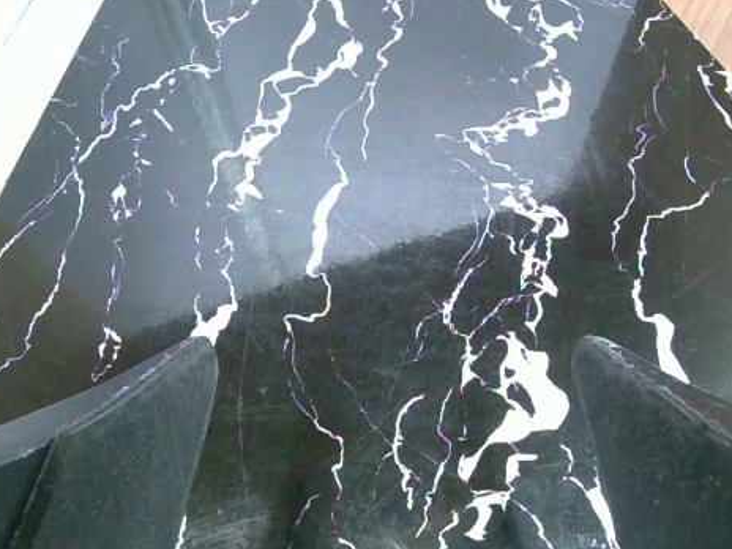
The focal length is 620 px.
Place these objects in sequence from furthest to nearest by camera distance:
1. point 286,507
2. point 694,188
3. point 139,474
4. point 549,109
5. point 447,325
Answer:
point 549,109
point 694,188
point 447,325
point 286,507
point 139,474

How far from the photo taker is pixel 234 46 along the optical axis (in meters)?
0.33

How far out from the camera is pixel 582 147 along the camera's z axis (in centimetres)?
27.9

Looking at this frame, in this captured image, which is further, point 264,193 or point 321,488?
point 264,193

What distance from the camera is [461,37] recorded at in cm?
32.1

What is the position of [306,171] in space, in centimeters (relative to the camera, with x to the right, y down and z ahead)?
(-2.6, -4.7, 28.2)

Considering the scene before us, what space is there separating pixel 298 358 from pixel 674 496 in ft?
0.52

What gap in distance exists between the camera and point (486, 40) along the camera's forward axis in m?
0.32

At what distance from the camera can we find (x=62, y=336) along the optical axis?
248 millimetres

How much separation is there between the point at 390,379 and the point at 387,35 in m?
0.19

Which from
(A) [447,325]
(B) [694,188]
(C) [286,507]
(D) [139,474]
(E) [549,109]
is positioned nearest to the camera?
(D) [139,474]

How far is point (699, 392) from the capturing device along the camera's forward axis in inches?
4.19

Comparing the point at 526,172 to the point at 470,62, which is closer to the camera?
the point at 526,172

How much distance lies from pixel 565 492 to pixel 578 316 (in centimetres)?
6.8

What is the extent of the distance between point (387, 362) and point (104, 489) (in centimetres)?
14.3

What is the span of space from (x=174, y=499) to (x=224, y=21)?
11.05 inches

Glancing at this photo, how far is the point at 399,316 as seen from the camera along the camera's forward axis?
242mm

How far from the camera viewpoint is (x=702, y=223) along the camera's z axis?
0.26m

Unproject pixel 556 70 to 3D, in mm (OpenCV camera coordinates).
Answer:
(96, -104, 305)

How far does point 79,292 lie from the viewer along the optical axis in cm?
25.8

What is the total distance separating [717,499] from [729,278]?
188 millimetres

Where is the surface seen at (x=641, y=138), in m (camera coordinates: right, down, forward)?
(0.130, -0.064, 0.280)

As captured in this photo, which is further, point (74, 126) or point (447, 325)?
point (74, 126)
